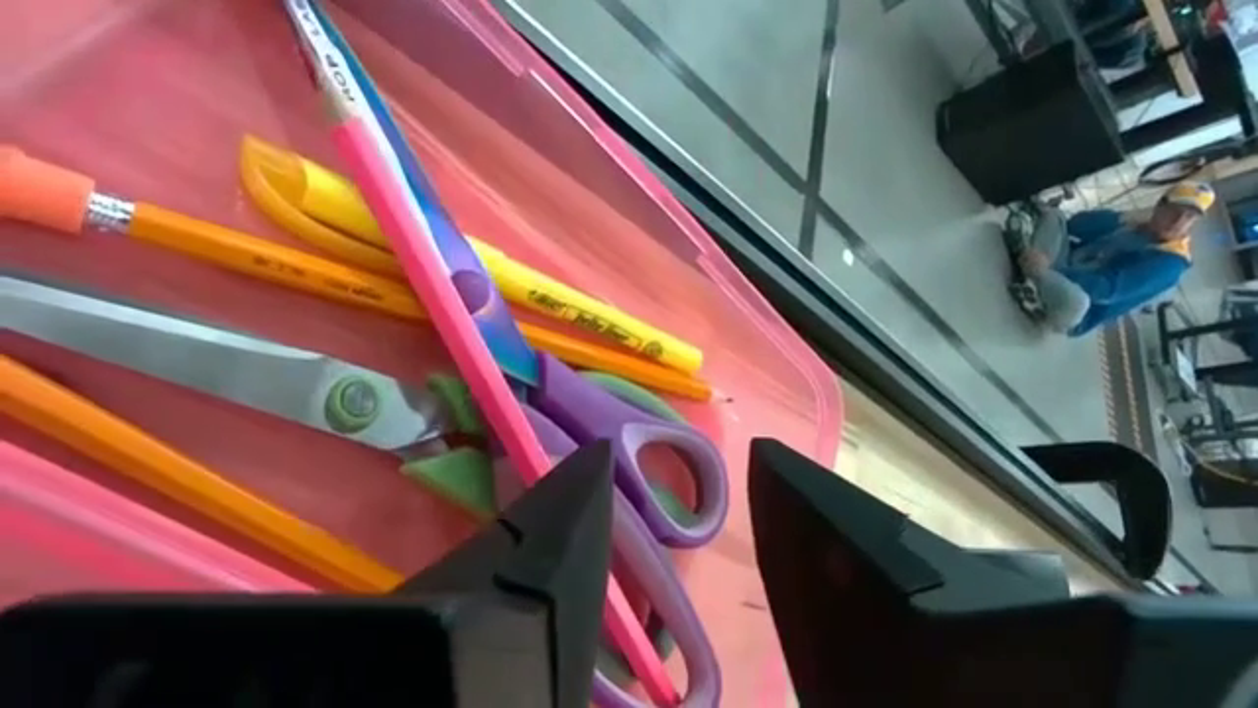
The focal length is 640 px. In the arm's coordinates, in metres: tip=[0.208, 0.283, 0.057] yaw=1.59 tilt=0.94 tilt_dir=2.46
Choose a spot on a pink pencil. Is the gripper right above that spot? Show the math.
Pink pencil: pixel (403, 197)
Spot straight below the gripper: (514, 497)
Error right in the image ≈ -0.037 m
Error up in the image ≈ 0.063 m
Image right, in the arm's axes = (cos(yaw), sin(yaw)) = (cos(1.59), sin(1.59)) = (-0.019, 1.000)
Image up, in the arm's axes = (-sin(yaw), cos(yaw)) = (-1.000, -0.019)
Move = error right × image right + error up × image up = -0.037 × (-0.019, 1.000) + 0.063 × (-1.000, -0.019) = (-0.062, -0.038) m
Goal = tip + move = (0.208, 0.283) + (-0.062, -0.038) = (0.146, 0.245) m
Distance to move = √((-0.062)² + (-0.038)²) = 0.073 m
Lined up (within 0.02 m)? 0.073 ≥ 0.02, so no
